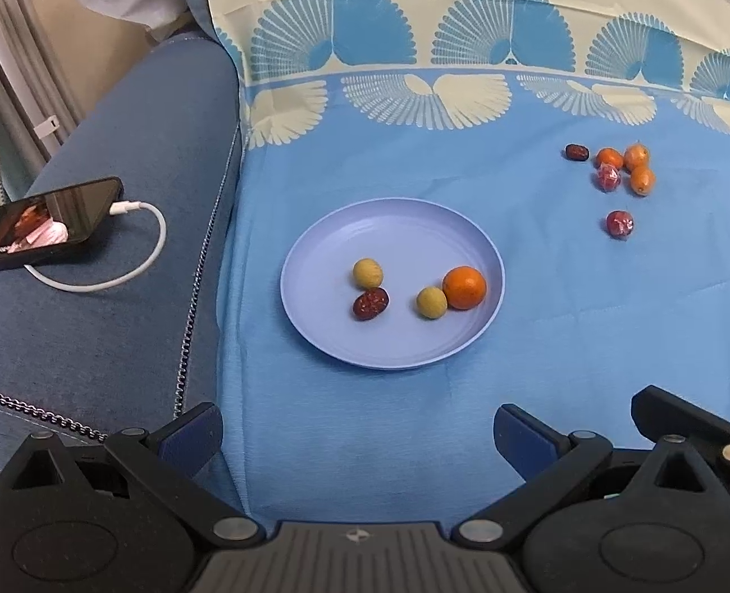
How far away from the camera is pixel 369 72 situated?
2.014 feet

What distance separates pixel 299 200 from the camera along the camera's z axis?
48.0 centimetres

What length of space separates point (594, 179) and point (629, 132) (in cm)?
17.4

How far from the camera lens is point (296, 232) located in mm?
442

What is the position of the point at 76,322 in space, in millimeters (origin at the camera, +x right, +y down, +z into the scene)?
(-181, 15, 216)

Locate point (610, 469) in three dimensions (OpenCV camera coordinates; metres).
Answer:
(0.057, 0.039, 0.078)

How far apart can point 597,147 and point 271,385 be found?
52.9cm

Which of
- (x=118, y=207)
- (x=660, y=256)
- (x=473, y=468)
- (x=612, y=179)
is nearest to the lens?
(x=118, y=207)

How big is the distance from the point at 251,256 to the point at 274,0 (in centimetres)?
42.5

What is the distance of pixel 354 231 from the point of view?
0.43 meters

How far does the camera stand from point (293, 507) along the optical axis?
10.58 inches

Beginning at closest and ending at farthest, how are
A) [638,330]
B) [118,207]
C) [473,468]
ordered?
[118,207], [473,468], [638,330]

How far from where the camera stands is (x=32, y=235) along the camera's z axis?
22.8 cm

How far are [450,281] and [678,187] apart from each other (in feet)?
1.31

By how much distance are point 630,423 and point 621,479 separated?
262mm

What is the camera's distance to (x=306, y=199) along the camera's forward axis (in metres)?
0.48

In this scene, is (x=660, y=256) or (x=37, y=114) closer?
(x=660, y=256)

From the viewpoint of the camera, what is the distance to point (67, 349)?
205 mm

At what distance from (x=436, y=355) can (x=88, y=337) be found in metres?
0.26

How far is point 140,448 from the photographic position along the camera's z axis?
3.20 inches

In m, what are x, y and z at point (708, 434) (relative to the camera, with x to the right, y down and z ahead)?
(0.104, 0.041, 0.089)

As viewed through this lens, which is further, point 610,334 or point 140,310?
point 610,334

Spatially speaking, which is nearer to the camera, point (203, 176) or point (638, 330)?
point (638, 330)
